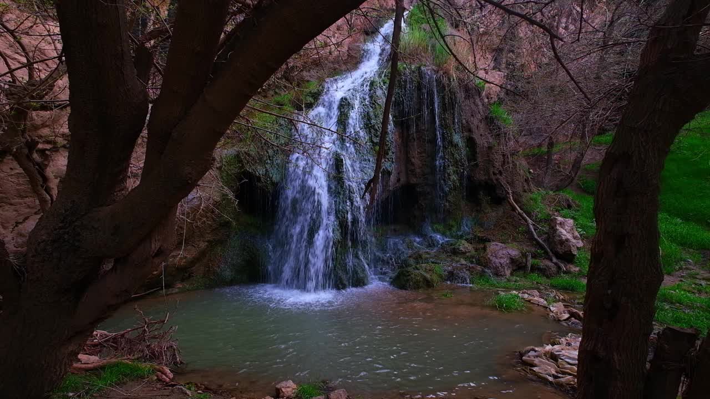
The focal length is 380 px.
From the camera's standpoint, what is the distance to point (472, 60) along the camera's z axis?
12.5 meters

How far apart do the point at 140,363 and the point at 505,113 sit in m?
12.4

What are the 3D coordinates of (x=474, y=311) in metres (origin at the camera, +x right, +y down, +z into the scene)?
(2.07, 1.94, 6.63)

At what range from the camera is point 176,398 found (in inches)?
130

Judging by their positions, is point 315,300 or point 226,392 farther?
point 315,300

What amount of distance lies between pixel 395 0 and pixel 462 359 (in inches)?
169

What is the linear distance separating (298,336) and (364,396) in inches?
76.1

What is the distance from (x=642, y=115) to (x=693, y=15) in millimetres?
617

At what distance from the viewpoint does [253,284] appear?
30.0 ft

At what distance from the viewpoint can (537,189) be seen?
12.7 m

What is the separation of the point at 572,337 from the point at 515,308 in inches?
53.7

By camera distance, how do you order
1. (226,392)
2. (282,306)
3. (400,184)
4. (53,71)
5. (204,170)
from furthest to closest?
(400,184)
(282,306)
(226,392)
(53,71)
(204,170)

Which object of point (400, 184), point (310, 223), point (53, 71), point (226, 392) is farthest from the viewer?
point (400, 184)

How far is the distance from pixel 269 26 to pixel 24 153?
4.26 meters

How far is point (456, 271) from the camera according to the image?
876 cm

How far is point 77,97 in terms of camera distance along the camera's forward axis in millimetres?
2037

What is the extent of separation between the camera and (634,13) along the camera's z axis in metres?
4.67

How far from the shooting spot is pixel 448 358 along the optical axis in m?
4.81

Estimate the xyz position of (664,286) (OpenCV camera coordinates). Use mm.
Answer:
(6137, 1731, 7605)

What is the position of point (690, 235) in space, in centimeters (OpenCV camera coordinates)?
(868, 92, 992)

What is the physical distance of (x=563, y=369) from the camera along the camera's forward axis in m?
4.33

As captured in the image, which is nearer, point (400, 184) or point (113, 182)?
point (113, 182)

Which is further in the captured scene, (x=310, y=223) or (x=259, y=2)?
(x=310, y=223)
